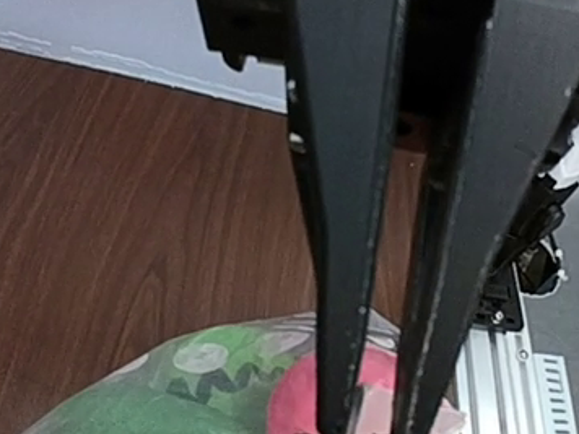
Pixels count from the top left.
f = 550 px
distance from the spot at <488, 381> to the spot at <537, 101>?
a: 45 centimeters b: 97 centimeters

a

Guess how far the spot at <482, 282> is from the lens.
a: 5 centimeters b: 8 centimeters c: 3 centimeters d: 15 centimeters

b

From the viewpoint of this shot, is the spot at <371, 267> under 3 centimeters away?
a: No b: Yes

a

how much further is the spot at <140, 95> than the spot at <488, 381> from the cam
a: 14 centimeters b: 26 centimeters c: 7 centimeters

a

